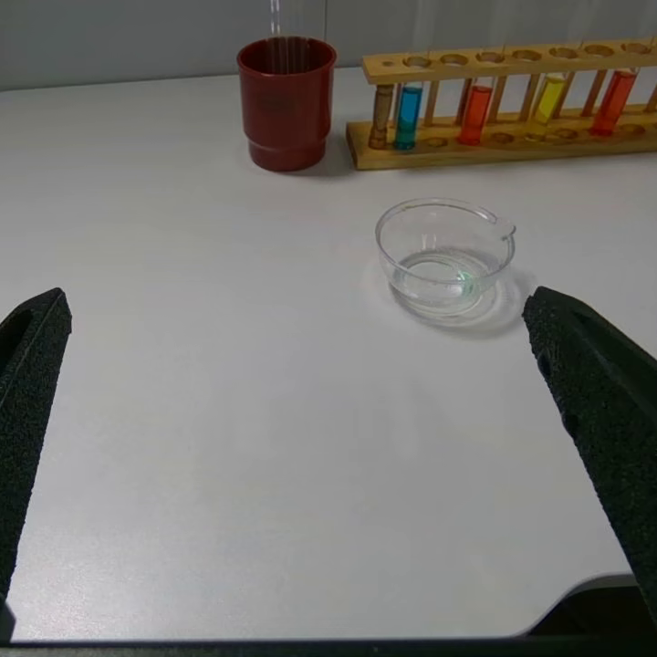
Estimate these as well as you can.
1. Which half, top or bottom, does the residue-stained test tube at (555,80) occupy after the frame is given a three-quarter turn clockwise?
Top.
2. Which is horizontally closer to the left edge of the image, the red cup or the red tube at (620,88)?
The red cup.
